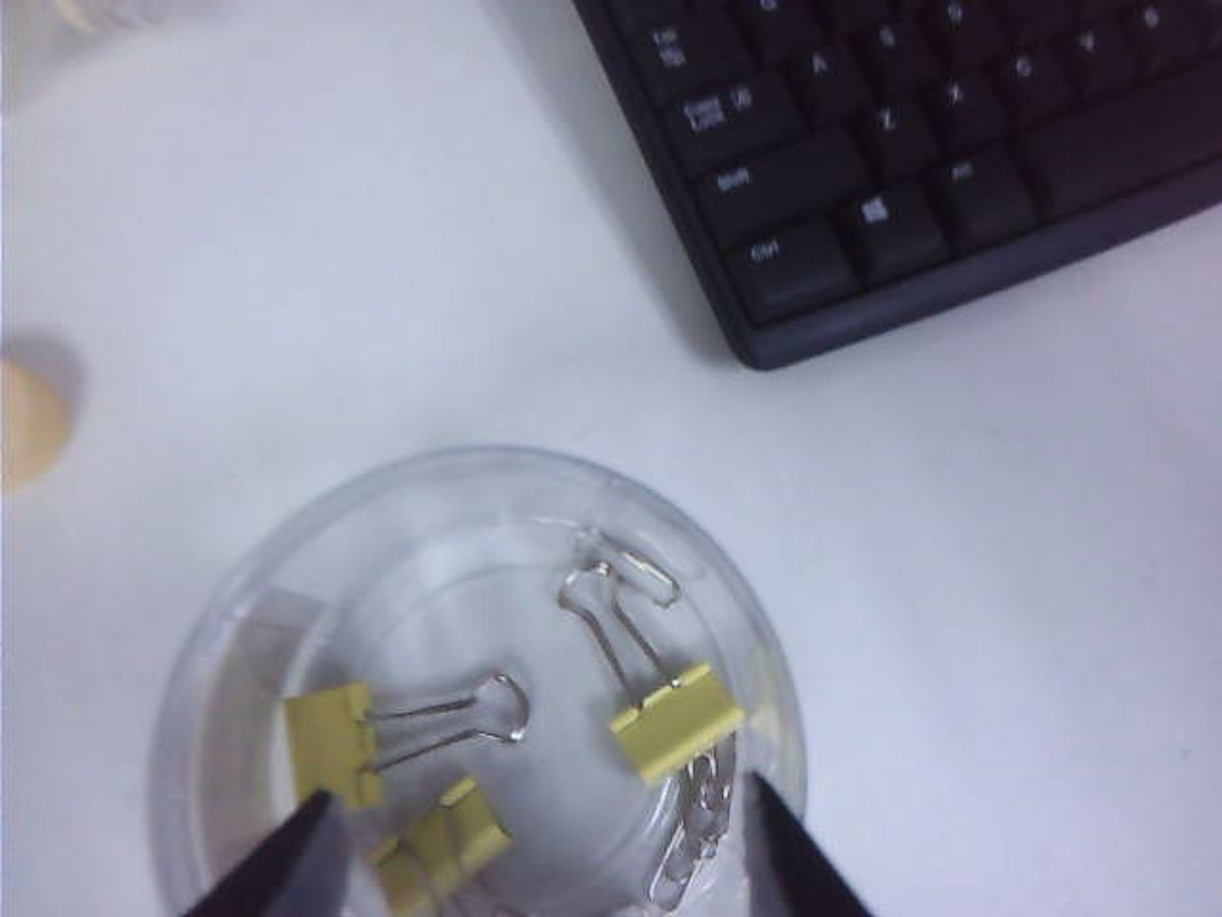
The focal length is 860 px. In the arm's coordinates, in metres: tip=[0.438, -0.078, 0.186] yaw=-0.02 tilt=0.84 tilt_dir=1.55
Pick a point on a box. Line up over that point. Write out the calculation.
Box: at (478, 470)
Spot straight below the gripper: (580, 783)
Gap right in the image ≈ -0.027 m
Gap up in the image ≈ 0.069 m
Image right, in the arm's axes = (cos(yaw), sin(yaw)) = (cos(-0.02), sin(-0.02)) = (1.000, -0.020)
Image up, in the arm's axes = (-sin(yaw), cos(yaw)) = (0.020, 1.000)
Move = gap right × image right + gap up × image up = -0.027 × (1.000, -0.020) + 0.069 × (0.020, 1.000) = (-0.026, 0.070) m
Goal = tip + move = (0.438, -0.078) + (-0.026, 0.070) = (0.412, -0.008) m
Length of the move = √((-0.026)² + 0.070²) = 0.075 m
Already lined up (within 0.02 m)? 0.075 ≥ 0.02, so no
